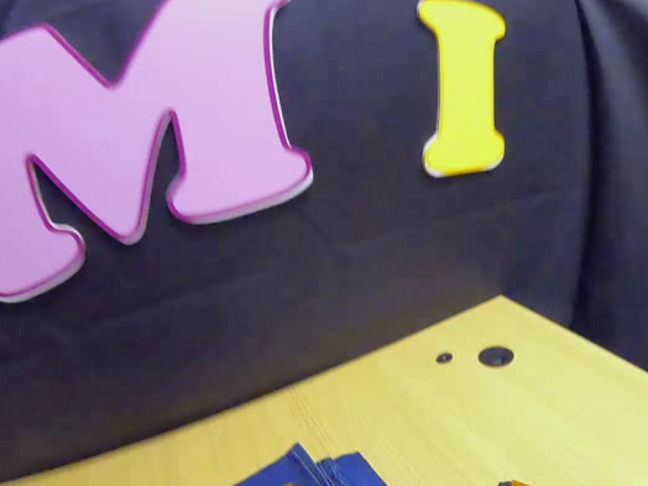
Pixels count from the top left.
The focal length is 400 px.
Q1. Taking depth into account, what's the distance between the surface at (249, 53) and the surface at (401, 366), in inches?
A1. about 17.3 inches

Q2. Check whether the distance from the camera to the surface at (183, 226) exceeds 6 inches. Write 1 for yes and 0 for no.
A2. 1

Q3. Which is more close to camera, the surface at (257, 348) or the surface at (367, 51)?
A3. the surface at (367, 51)

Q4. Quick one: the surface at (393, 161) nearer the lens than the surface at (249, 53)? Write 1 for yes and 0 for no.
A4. 0

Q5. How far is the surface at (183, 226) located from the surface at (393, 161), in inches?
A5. about 8.1 inches

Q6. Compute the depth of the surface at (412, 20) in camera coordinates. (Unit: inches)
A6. about 12.4 inches

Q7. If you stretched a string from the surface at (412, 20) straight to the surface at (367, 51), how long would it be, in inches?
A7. about 2.4 inches

